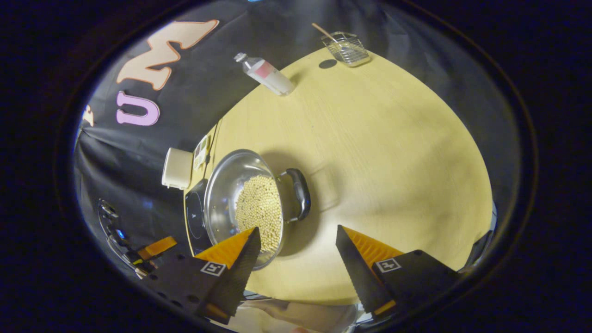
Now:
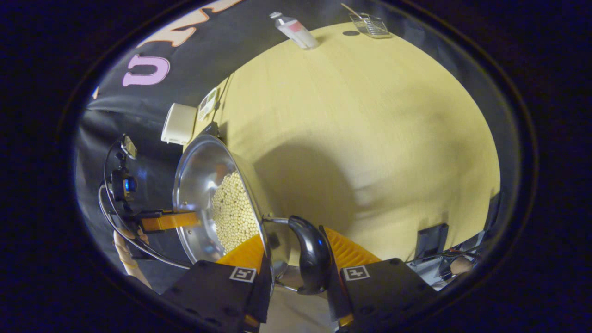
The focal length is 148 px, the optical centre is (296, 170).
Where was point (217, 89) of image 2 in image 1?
[208, 136]
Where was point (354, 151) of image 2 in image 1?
[328, 224]
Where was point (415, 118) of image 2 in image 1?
[397, 180]
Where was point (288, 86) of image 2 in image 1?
[266, 145]
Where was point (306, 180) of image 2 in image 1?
[286, 246]
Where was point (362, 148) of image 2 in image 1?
[335, 220]
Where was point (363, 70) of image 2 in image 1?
[339, 121]
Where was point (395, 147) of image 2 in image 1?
[370, 219]
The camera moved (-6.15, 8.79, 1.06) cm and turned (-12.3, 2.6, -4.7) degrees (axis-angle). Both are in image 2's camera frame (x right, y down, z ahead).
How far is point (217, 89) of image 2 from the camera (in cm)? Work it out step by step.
Same point in image 1: (208, 136)
Lens distortion: too large to triangulate
Depth by eye ≈ 54.0 cm
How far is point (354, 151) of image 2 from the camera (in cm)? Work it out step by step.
Same point in image 1: (328, 224)
Lens distortion: too large to triangulate
Depth by eye ≈ 23.0 cm
